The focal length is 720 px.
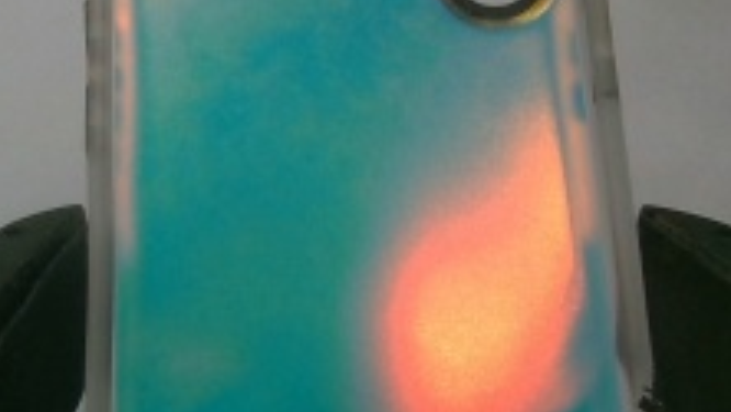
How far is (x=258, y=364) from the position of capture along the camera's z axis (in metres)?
0.084

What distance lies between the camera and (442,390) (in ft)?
0.278

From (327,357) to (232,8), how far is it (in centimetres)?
4.6

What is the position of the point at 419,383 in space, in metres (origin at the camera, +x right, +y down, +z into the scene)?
(0.006, 0.021, 0.085)

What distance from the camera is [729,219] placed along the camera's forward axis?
218 mm

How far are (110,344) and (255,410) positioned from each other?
19 millimetres

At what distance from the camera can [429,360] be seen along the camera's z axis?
8.5 cm

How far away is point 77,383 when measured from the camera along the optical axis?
0.083 metres

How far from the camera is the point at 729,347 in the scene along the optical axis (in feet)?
0.251

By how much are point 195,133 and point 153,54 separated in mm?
12

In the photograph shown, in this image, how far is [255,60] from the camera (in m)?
0.090

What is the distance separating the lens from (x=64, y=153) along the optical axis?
0.825ft

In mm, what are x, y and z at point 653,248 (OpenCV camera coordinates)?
(32, 5, 85)

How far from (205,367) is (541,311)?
0.132ft

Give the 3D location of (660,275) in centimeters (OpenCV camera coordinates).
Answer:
(3.3, 0.8, 8.5)

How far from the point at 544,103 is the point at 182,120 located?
45 millimetres

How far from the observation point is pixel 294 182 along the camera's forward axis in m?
0.088
